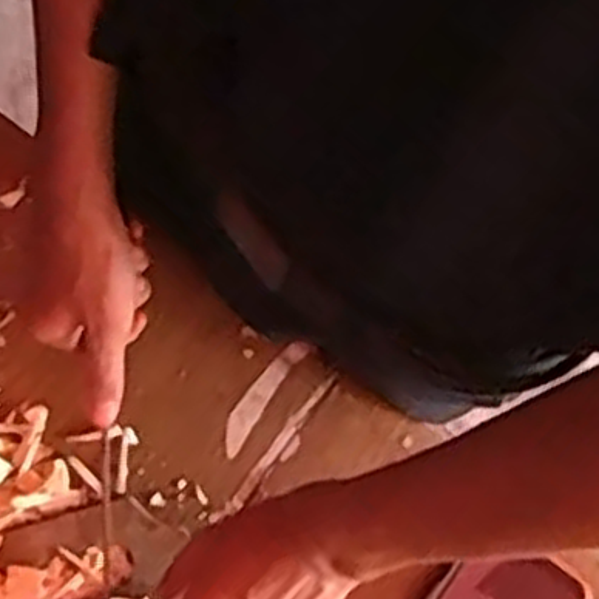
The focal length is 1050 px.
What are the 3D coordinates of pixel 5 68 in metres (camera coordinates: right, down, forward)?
(-0.427, -0.334, 1.467)

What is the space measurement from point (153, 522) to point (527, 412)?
28.7cm

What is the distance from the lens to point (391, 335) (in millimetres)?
439

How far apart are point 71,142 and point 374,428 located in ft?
0.942

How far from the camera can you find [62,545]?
0.635m

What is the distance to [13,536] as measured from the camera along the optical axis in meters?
0.632

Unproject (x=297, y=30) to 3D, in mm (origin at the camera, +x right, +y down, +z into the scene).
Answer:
(-1, -94, 361)

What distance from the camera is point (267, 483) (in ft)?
2.197

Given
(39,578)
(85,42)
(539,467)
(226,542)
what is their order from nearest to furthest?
(539,467) < (85,42) < (226,542) < (39,578)

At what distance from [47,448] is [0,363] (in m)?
0.061

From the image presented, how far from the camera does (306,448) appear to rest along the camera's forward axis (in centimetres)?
67.4

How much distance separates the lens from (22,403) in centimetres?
65.8

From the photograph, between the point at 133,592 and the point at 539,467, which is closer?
the point at 539,467

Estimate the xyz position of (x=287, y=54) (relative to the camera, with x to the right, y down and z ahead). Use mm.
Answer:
(-4, -85, 361)

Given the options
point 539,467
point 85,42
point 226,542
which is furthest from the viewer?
point 226,542

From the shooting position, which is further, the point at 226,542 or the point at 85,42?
the point at 226,542

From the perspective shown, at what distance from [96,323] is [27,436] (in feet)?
0.490

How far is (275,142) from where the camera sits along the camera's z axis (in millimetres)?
374

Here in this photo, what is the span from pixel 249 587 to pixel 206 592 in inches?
0.97

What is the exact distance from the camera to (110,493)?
648 millimetres

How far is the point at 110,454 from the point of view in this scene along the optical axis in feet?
2.154

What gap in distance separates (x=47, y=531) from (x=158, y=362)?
0.123 meters
